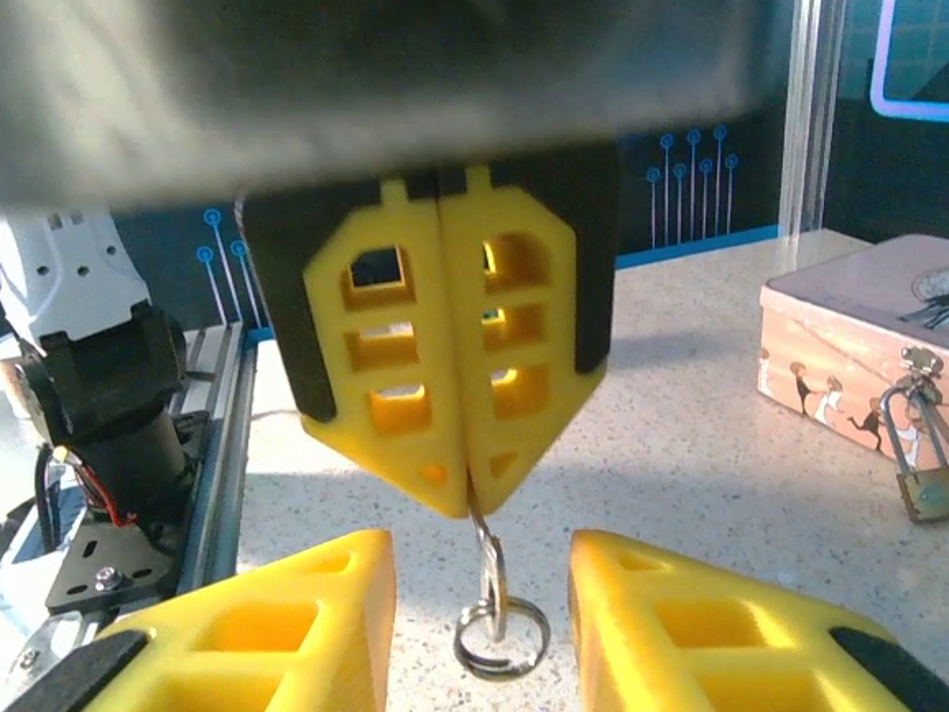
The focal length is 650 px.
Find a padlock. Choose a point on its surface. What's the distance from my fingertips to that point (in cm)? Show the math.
Where the fingertips would meet: at (480, 563), depth ≈ 9.3 cm
Padlock: at (935, 490), depth ≈ 34.7 cm
Forward = object depth − fingertip depth = 34.7 − 9.3 = 25.4 cm
Right of the fingertips ≈ 25.1 cm
Down from the fingertips ≈ 5.6 cm
Total distance = √(forward² + right² + down²) = √(25.4² + 25.1² + 5.6²) = 36.1 cm
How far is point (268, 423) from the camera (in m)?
0.53
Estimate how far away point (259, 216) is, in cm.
8.3
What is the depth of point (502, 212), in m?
0.09
